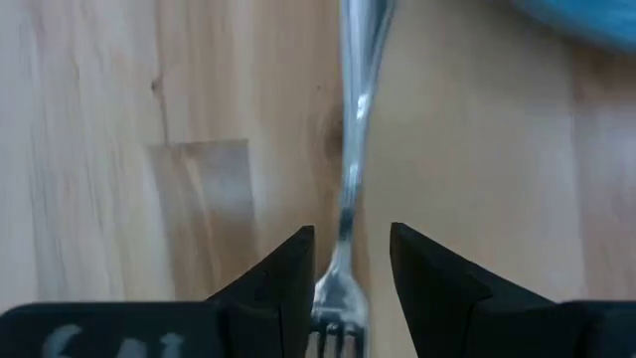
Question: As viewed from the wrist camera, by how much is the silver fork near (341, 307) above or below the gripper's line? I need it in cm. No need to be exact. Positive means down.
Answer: 3

